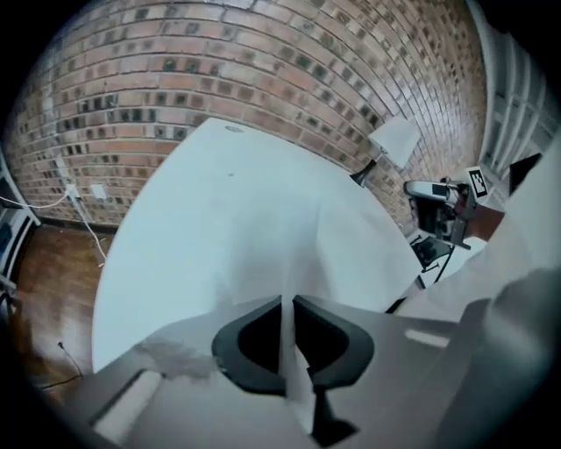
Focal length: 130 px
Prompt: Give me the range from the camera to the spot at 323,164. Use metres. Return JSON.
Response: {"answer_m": 0.485}

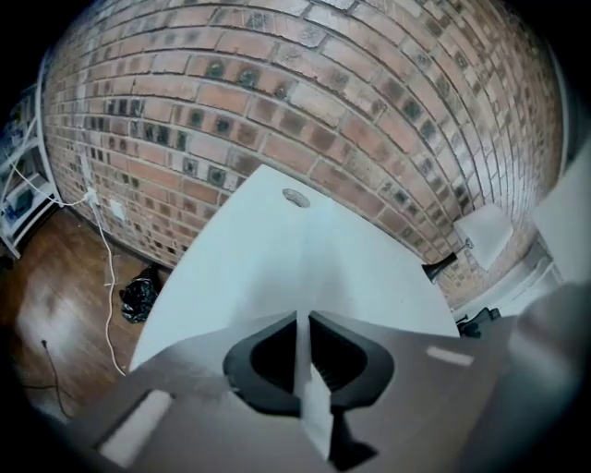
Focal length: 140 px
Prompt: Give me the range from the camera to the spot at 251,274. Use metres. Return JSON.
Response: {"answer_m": 0.114}

